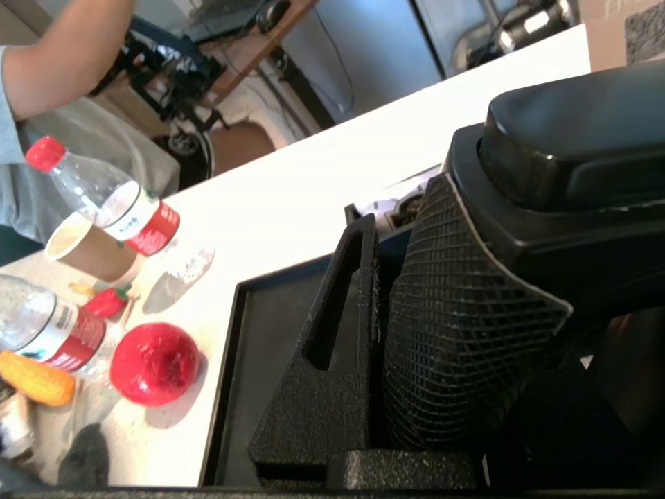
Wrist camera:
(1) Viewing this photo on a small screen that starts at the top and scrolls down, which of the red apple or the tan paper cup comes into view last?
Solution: the red apple
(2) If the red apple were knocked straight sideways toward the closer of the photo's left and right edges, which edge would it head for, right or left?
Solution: left
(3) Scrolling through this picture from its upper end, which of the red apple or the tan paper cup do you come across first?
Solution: the tan paper cup
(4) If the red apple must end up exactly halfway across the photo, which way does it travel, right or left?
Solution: right
